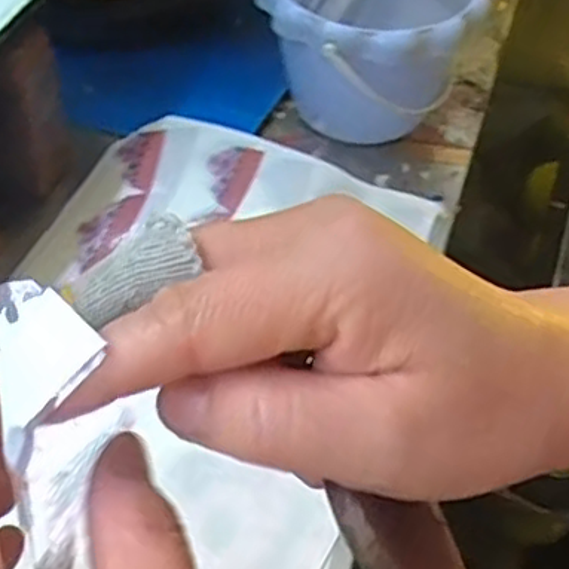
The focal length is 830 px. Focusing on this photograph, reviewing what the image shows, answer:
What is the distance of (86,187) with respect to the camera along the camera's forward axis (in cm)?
59.1

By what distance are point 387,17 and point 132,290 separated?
0.523 meters

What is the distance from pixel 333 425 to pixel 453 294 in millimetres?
42

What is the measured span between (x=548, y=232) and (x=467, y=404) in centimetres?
108.2

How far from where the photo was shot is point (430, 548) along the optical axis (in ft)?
0.741

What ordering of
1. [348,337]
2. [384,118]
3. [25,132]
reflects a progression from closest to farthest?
[348,337], [25,132], [384,118]

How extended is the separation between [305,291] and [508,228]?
1.092 m

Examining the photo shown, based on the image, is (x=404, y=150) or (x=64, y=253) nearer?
(x=64, y=253)

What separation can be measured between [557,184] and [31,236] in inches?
32.46

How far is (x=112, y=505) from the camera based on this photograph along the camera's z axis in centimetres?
19.7

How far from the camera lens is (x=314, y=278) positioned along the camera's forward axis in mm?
181

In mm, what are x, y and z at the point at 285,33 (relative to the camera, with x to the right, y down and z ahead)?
(1, -169, 556)

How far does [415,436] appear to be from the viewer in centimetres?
18.6

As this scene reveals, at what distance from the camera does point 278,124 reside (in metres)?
0.644

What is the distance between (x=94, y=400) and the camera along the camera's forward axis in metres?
0.187

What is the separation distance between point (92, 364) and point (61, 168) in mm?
428

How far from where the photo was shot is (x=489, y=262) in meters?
1.273

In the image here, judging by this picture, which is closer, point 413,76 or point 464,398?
point 464,398

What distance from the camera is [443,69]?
0.569m

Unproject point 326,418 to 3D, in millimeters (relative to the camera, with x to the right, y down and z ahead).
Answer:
(9, 30, 187)

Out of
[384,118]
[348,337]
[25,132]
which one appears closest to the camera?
[348,337]

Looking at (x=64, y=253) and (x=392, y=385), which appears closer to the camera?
(x=392, y=385)

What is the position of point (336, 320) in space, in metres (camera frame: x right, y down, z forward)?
(0.012, 0.008, 0.183)
